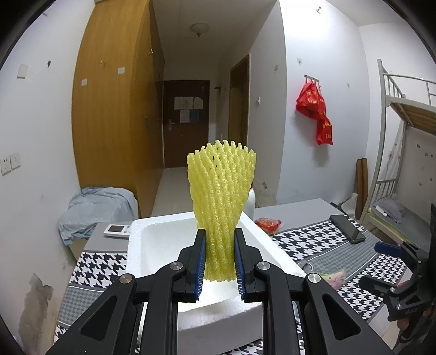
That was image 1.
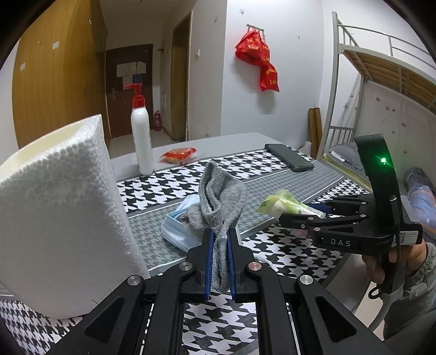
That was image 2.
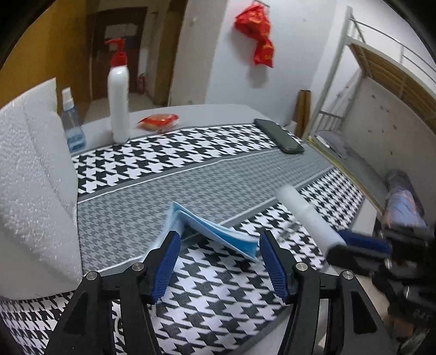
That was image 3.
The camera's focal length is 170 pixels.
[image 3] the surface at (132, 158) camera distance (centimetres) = 25
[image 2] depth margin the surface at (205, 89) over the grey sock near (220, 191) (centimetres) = 130
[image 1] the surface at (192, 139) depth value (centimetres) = 372
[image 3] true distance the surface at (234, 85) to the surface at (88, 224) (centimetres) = 151
